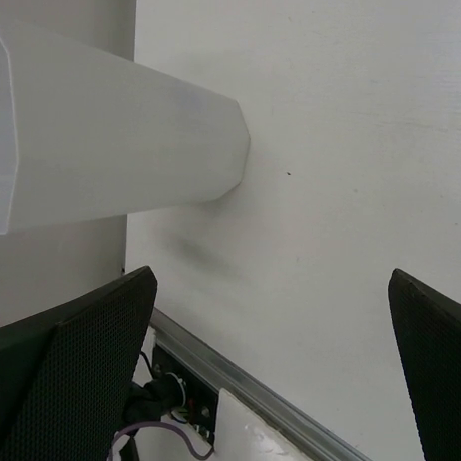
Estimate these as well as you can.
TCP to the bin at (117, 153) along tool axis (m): 0.226
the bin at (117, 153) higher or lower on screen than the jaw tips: higher
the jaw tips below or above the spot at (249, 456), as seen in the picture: above
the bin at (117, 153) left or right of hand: left
